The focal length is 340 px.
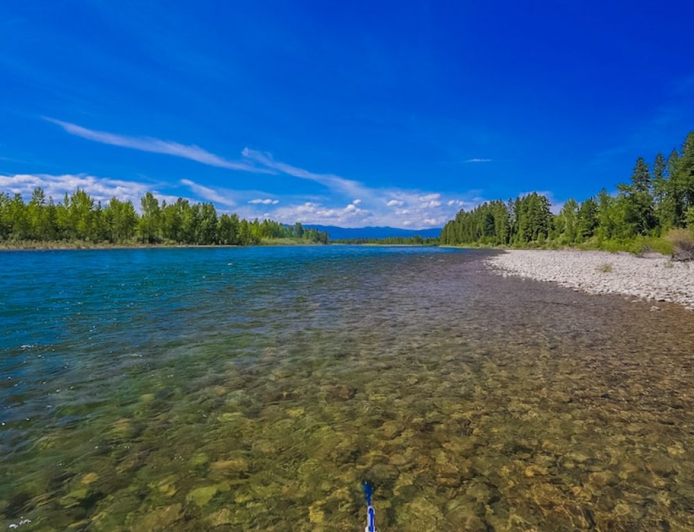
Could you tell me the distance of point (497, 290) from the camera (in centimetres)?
2295

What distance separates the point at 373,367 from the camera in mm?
8688

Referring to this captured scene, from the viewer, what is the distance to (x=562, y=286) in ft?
78.5

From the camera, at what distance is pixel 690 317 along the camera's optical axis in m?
13.7

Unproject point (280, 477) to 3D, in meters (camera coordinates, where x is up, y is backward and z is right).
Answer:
(-2.78, -4.53, -0.88)

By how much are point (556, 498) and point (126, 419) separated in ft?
21.6

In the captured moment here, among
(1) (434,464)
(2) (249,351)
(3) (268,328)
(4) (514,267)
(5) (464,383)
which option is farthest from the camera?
(4) (514,267)

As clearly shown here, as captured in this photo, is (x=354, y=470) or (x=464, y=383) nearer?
(x=354, y=470)

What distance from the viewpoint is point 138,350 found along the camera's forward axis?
9.76m

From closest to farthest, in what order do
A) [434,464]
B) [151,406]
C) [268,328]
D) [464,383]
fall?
1. [434,464]
2. [151,406]
3. [464,383]
4. [268,328]

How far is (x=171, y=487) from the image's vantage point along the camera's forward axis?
4305 millimetres

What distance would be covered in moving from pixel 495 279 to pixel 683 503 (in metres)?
27.3

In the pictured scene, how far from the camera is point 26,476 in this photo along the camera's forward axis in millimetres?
4473

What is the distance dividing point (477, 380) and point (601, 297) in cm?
1559

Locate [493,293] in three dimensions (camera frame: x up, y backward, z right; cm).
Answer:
(-172, -2167, 923)

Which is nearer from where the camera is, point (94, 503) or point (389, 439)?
point (94, 503)

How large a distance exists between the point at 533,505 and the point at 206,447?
4440 millimetres

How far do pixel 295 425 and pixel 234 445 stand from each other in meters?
1.03

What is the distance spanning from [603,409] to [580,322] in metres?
8.31

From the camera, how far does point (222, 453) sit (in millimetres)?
5039

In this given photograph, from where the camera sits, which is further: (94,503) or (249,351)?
(249,351)

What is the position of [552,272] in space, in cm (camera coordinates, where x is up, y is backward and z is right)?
(-64, -3322, 1976)

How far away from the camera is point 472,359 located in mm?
9250
